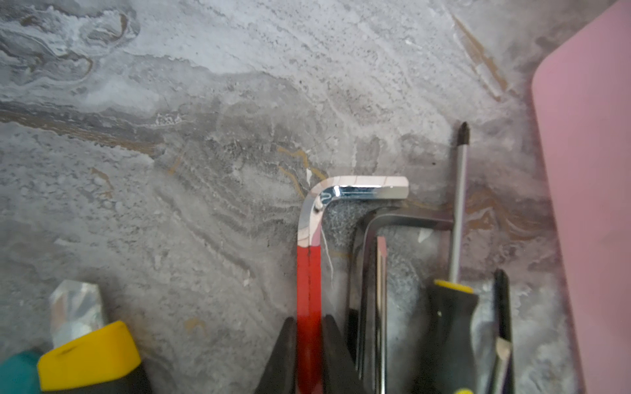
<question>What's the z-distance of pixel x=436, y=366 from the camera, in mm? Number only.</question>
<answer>86</answer>
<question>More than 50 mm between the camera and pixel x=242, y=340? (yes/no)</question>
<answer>Yes</answer>
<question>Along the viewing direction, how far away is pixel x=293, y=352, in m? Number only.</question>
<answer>0.075</answer>
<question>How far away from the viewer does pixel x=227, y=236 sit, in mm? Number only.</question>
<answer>102</answer>
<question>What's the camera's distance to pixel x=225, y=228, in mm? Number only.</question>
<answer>103</answer>
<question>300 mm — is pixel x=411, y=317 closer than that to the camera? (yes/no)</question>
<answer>Yes</answer>
